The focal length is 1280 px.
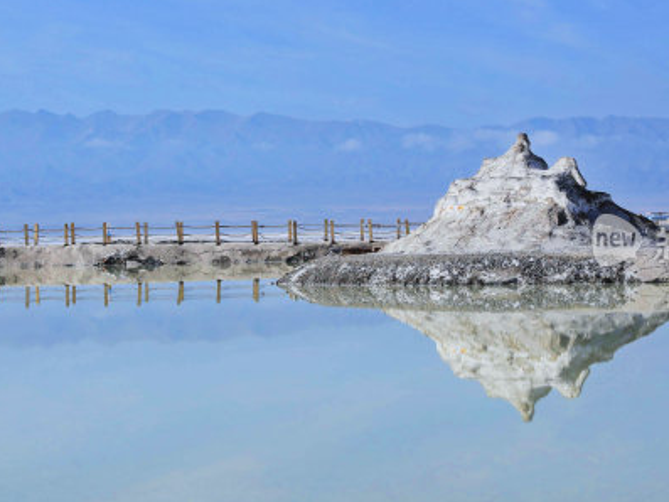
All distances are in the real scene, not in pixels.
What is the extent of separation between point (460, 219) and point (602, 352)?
16363mm

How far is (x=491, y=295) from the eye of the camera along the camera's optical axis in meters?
27.0

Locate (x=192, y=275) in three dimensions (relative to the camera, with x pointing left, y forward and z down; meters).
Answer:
(4.34, 39.07, 0.75)

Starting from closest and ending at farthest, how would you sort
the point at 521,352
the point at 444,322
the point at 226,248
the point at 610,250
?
1. the point at 521,352
2. the point at 444,322
3. the point at 610,250
4. the point at 226,248

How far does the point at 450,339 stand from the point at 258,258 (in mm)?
24373

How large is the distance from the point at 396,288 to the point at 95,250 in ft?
58.3

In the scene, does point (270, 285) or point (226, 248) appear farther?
point (226, 248)

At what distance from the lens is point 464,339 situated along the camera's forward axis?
62.1 feet

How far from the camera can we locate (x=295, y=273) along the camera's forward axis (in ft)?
110

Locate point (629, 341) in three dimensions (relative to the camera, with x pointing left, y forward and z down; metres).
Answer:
(-4.20, 18.37, 1.28)

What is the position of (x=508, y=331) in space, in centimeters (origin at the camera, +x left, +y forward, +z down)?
(-270, 2000, 125)

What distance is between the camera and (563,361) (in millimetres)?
16370

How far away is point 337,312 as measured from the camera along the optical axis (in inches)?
958

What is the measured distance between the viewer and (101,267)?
43171mm

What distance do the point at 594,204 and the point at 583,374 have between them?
1885cm

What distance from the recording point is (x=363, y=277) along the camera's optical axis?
31.0 meters

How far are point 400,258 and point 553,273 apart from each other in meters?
3.96

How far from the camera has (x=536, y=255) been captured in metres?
29.7

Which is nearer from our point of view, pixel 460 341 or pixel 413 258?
pixel 460 341

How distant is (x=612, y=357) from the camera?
16.6 meters

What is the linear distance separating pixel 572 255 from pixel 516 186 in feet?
14.4

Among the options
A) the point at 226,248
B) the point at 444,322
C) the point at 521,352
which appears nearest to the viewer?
the point at 521,352

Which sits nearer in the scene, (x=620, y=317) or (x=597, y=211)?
(x=620, y=317)
